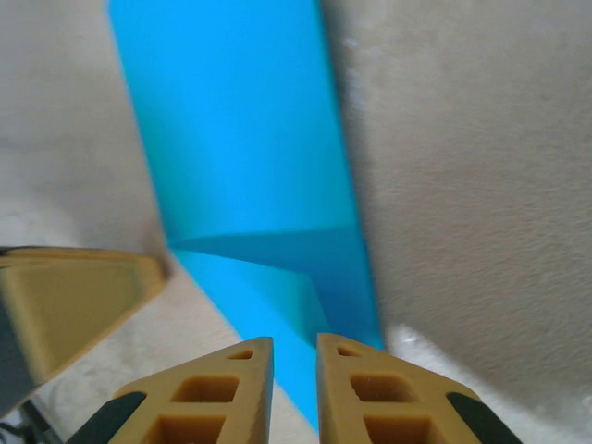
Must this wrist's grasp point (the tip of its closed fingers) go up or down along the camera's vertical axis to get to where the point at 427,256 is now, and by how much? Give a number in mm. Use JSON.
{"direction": "up", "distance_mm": 25}

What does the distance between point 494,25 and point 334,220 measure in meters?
0.057

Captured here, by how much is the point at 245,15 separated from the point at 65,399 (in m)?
0.376

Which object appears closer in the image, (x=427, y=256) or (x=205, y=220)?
(x=427, y=256)

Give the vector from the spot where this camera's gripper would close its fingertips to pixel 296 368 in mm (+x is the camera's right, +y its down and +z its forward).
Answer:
(0, 18, 33)

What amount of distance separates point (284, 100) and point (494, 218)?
0.207 ft

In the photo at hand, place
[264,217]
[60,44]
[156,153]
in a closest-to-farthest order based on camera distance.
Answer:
[264,217]
[156,153]
[60,44]

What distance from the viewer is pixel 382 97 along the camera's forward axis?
0.088m

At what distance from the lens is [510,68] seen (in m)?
0.071

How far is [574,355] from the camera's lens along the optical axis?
0.248 feet

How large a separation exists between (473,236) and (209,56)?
0.097 m

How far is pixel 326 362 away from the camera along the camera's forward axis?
0.250 ft

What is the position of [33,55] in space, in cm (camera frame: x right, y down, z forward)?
(-14.7, -9.3, 20.5)

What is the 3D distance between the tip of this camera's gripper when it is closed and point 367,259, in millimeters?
31

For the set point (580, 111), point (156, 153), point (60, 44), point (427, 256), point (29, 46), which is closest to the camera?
point (580, 111)

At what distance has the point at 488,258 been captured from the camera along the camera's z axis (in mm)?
82

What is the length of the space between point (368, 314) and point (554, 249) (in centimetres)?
4.8

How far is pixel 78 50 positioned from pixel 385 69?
0.158 metres

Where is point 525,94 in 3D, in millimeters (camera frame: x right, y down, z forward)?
(45, -24, 71)

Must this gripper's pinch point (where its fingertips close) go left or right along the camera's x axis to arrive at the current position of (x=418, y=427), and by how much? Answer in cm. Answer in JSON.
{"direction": "right", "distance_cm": 2.0}

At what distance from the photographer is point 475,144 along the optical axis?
0.256 feet

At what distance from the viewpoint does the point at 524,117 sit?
7.2 cm

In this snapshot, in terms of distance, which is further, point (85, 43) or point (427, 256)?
point (85, 43)

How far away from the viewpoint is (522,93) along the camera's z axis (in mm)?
71

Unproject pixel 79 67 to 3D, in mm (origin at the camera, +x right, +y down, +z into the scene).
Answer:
(-105, -74, 176)

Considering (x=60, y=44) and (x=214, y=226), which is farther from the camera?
(x=60, y=44)

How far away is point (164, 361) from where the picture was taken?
19.1 centimetres
